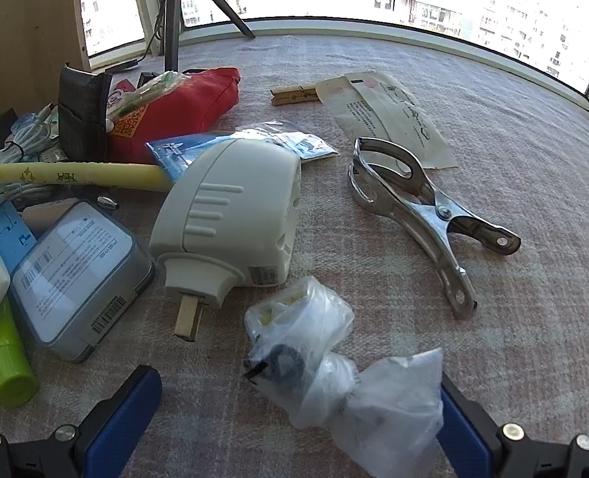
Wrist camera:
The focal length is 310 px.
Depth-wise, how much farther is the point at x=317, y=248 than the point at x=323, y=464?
0.060 m
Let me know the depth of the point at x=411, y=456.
0.069 m
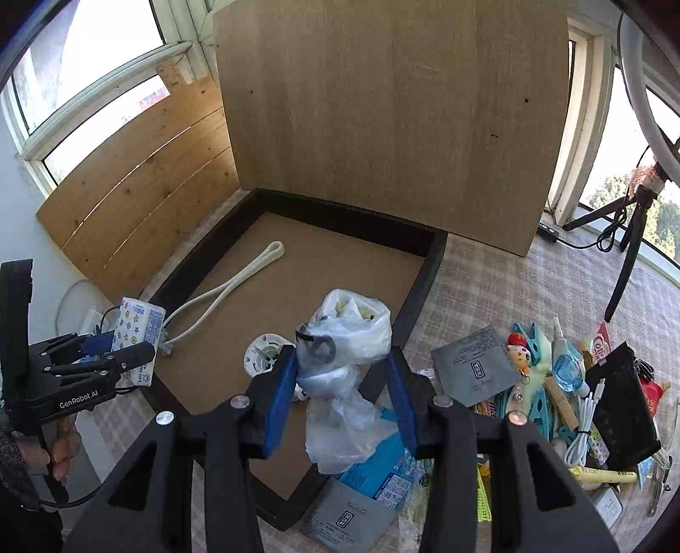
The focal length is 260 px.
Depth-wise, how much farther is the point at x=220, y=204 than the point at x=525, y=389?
0.314 m
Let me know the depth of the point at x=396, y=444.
0.207 m
